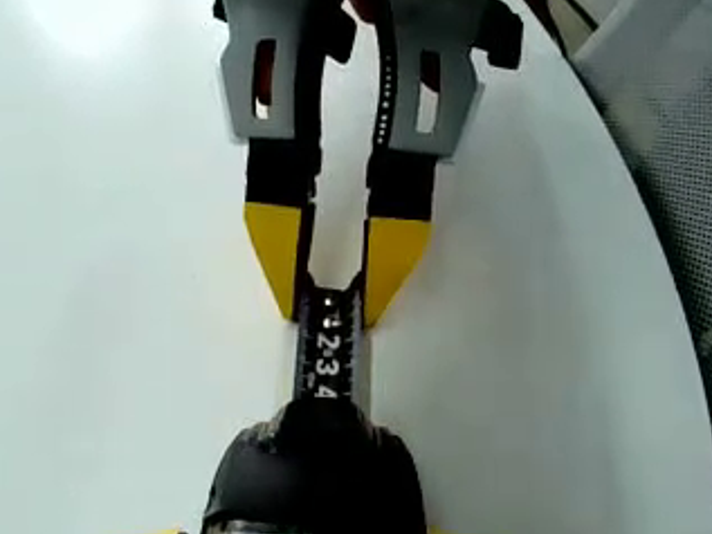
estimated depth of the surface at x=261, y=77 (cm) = 15.3
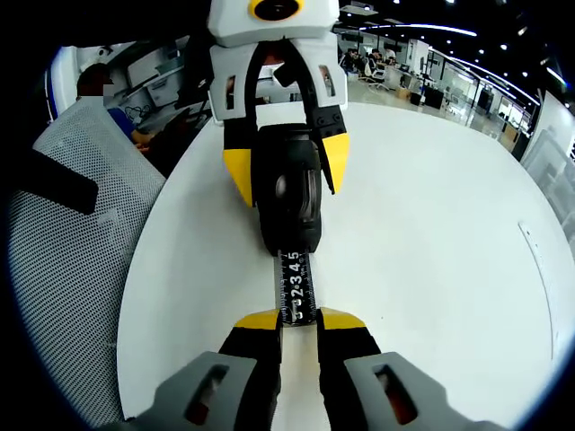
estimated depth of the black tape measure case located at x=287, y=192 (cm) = 11.6
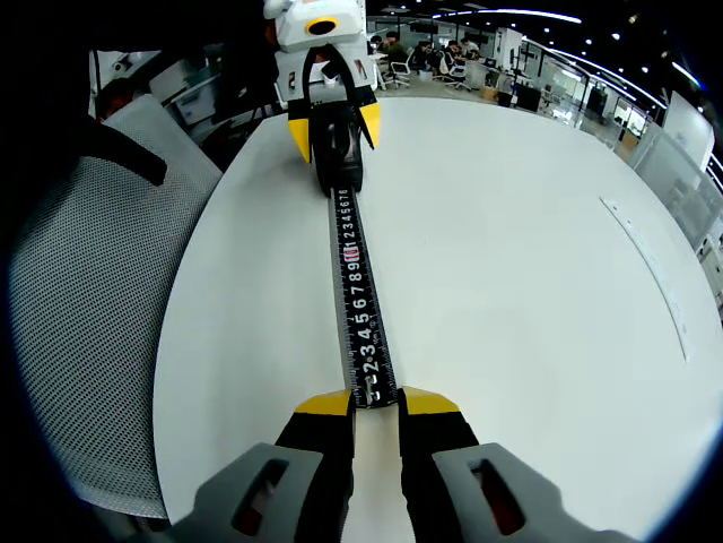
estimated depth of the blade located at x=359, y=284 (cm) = 15.4
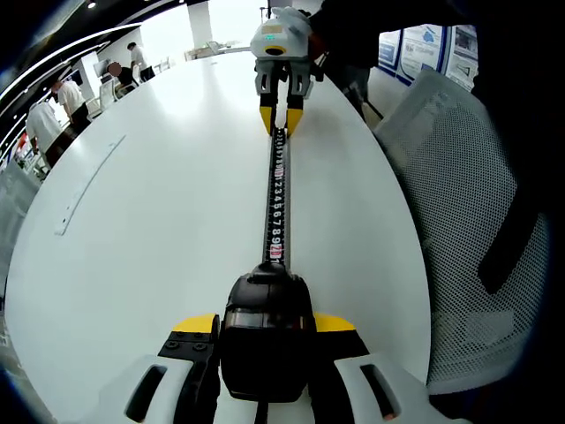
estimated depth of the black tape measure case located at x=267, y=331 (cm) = 6.8
